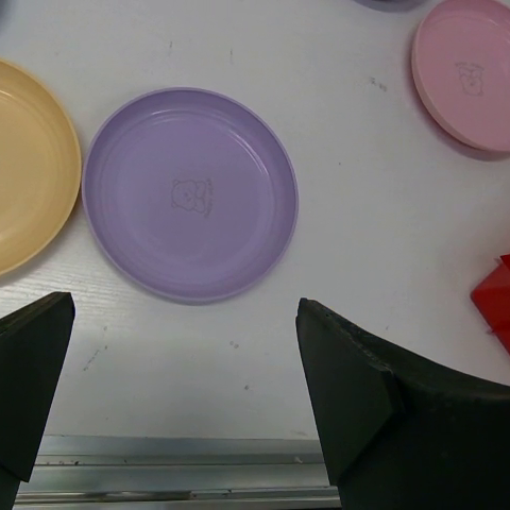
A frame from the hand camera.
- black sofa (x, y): not in frame
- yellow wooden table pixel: not in view
